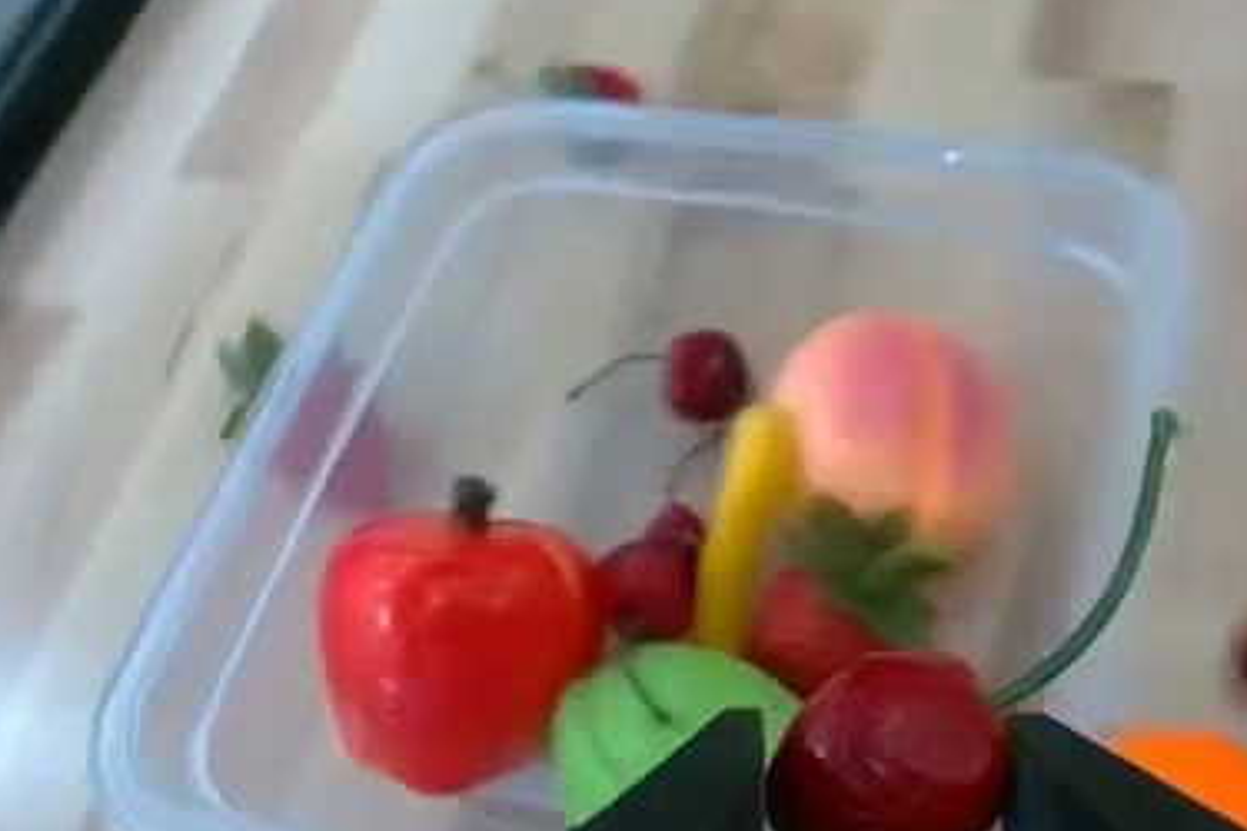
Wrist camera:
If paper is unrolled rightward across the image from beyond both, which of the dark red cherry at pixel (876, 752) or the red apple vanishes under it second? Format: JSON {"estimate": "the dark red cherry"}
If this photo were flipped top-to-bottom, on which side would the red apple appear, left or right? Format: JSON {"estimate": "left"}
For which would a laser rangefinder at the camera measure a shorter light flight time: the dark red cherry at pixel (876, 752) or the red apple? Format: JSON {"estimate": "the dark red cherry"}
Suppose the right side of the image were blacked out. Would the dark red cherry at pixel (876, 752) be hidden? Format: JSON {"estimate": "yes"}
